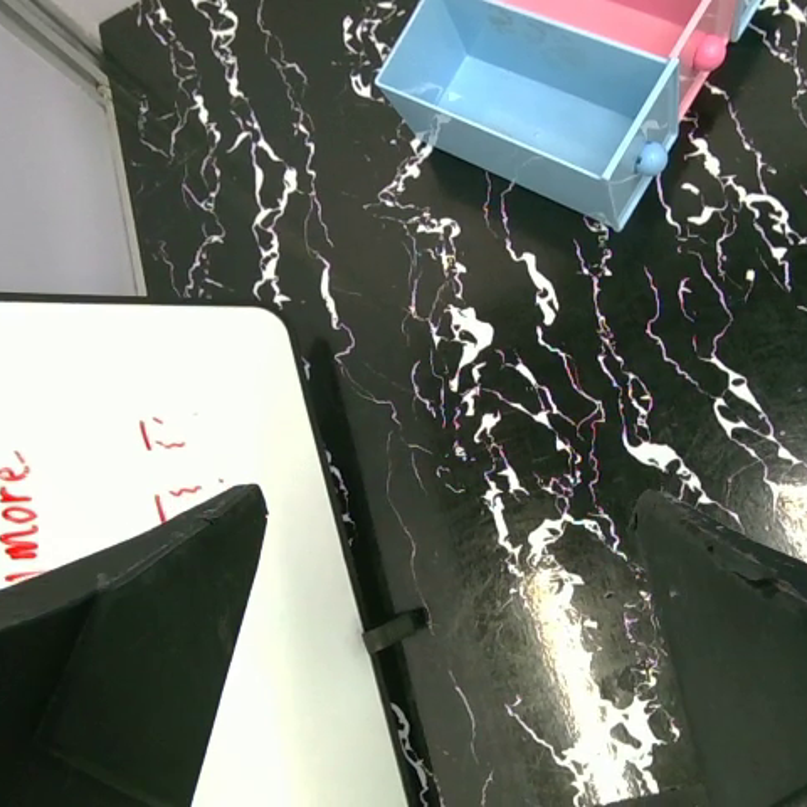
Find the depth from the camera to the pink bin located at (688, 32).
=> That's 34.8 cm.
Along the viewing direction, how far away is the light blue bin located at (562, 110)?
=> About 43.8 cm.
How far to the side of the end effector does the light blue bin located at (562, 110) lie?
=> Just about 7.0 cm right.
